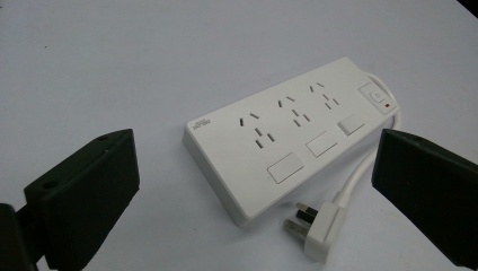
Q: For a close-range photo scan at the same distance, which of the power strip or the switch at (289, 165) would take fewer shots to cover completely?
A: the switch
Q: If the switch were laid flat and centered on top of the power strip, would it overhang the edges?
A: no
